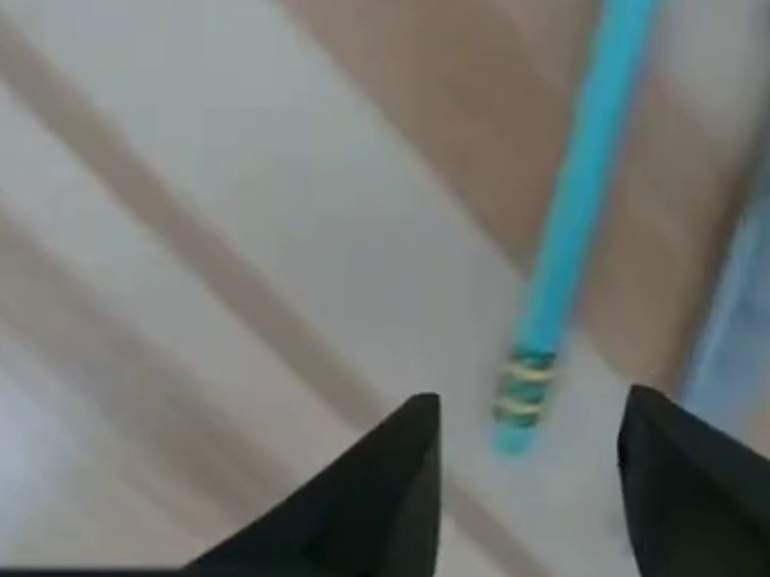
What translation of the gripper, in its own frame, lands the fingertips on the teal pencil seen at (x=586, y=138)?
Right 0.009 m, then up 0.039 m, then forward 0.020 m.
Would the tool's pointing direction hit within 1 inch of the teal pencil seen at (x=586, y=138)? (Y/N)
N.
